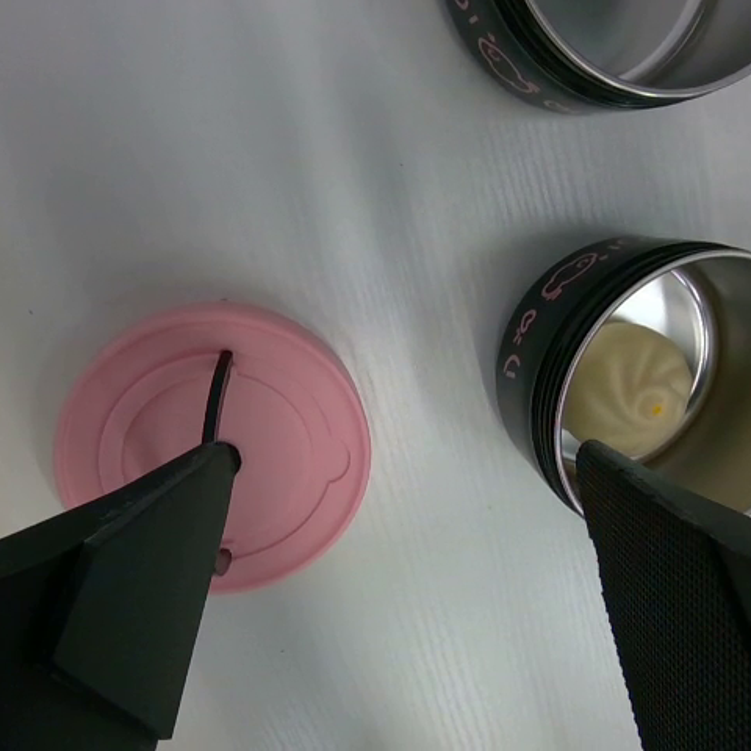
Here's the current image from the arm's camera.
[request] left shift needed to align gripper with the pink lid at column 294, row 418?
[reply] Yes
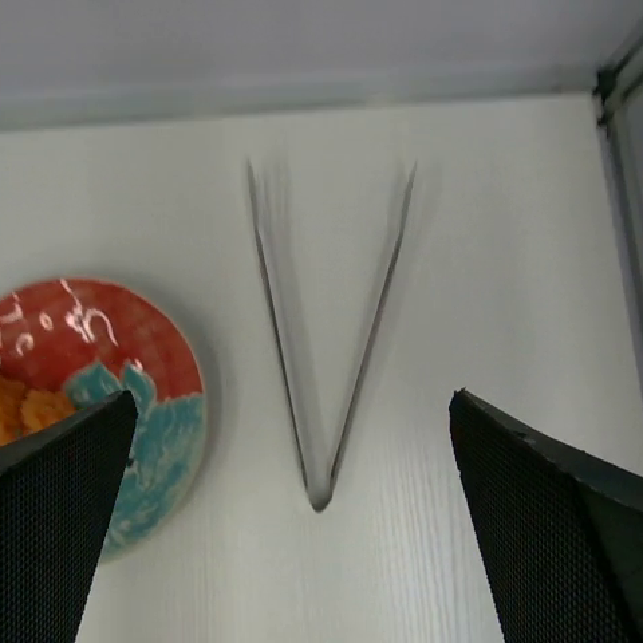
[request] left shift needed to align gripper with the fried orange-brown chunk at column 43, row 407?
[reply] Yes
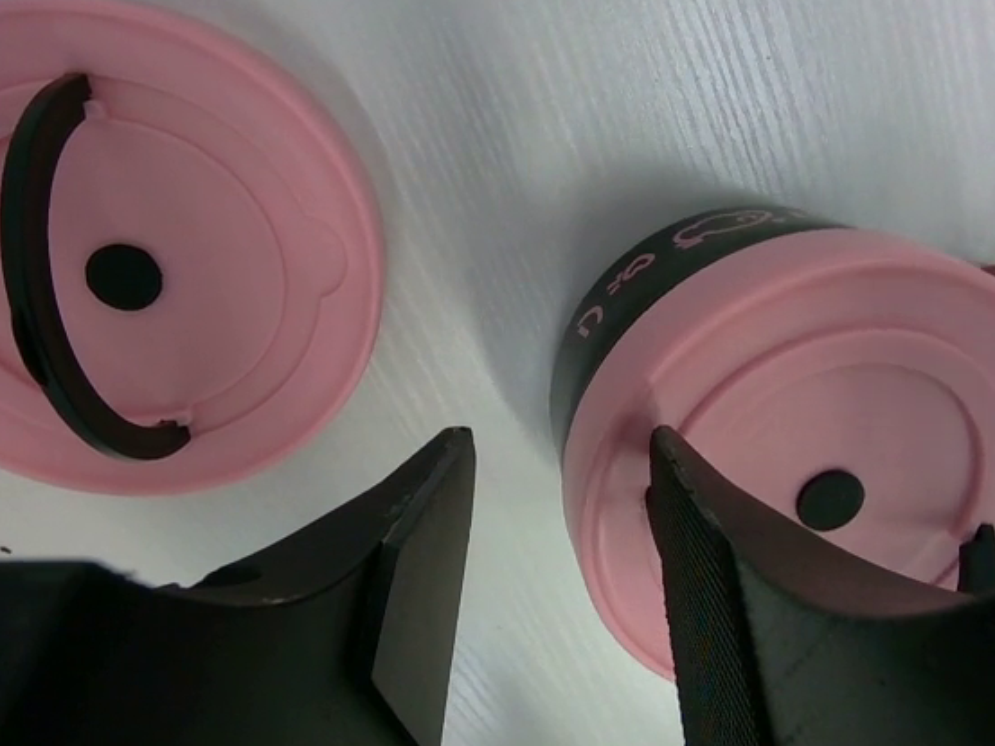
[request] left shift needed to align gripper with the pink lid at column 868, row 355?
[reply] No
